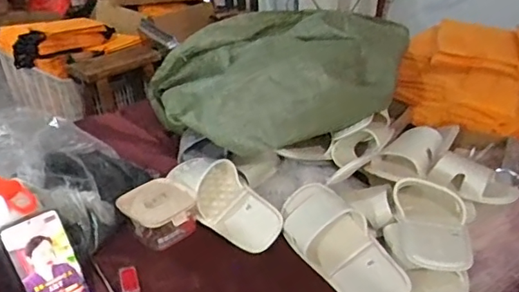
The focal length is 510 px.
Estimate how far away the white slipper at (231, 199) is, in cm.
91.4
